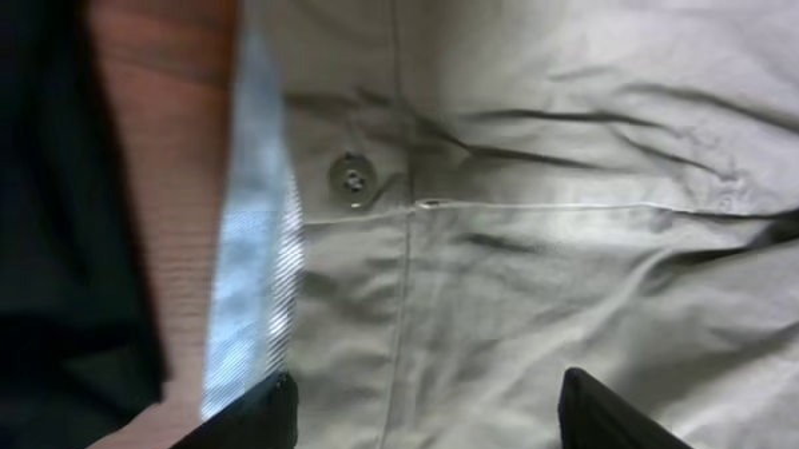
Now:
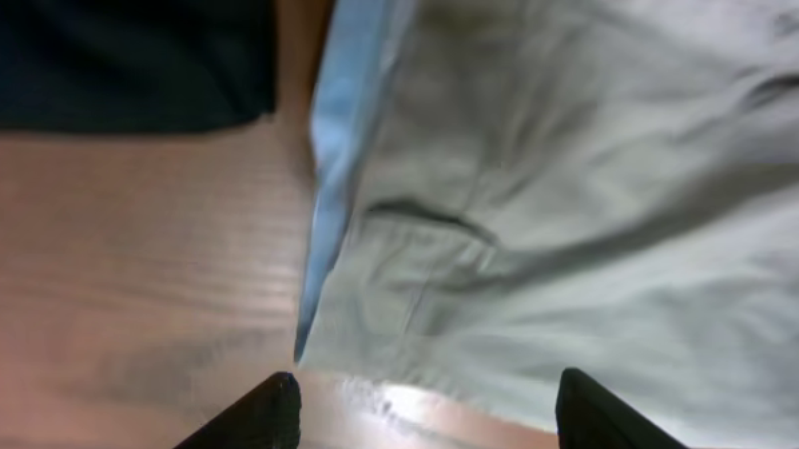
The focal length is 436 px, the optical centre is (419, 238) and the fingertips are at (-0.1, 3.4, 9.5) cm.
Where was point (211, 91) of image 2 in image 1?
[84, 416]
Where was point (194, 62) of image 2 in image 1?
[60, 396]
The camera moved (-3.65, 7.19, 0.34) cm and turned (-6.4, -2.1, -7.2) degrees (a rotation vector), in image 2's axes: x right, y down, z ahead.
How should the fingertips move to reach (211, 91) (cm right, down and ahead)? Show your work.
In image 1: (84, 416)
Lens distortion: small
With the camera's turn undone = (84, 416) rotated by (6.4, 2.1, 7.2) degrees = (104, 318)
Disparity in y = 318 - 91 = 227 px
Pixels from centre = 318 - 238 = 80 px
Depth = (focal length * move down - pixels from centre * move ahead) / disparity = (436 * 7.19 - 80 * 0.34) / 227 = (3134.84 - 27.2) / 227 = 3107.64 / 227 = 13.7 cm
Right of the camera = (x - centre x) * depth / focal length = (211 - 419) * 13.7 / 436 = -6.5 cm
Down from the camera = (y - centre y) * depth / focal length = (91 - 238) * 13.7 / 436 = -4.6 cm
Offset = (right, down, depth) - fingertips = (-6.5, -4.6, 13.7) - (-0.1, 3.4, 9.5) = (-6.4, -8.0, 4.2) cm
Between the fingers? no
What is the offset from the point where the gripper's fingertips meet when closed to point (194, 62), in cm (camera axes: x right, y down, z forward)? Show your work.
In image 1: (60, 396)
Lens distortion: small
With the camera's turn undone = (60, 396) rotated by (6.4, 2.1, 7.2) degrees = (82, 297)
Disparity in y = 297 - 62 = 235 px
Pixels from centre = 297 - 238 = 59 px
Depth = (focal length * move down - pixels from centre * move ahead) / disparity = (436 * 7.19 - 59 * 0.34) / 235 = (3134.84 - 20.06) / 235 = 3114.78 / 235 = 13.3 cm
Right of the camera = (x - centre x) * depth / focal length = (194 - 419) * 13.3 / 436 = -6.9 cm
Down from the camera = (y - centre y) * depth / focal length = (62 - 238) * 13.3 / 436 = -5.4 cm
Offset = (right, down, depth) - fingertips = (-6.9, -5.4, 13.3) - (-0.1, 3.4, 9.5) = (-6.8, -8.8, 3.8) cm
Between the fingers? no
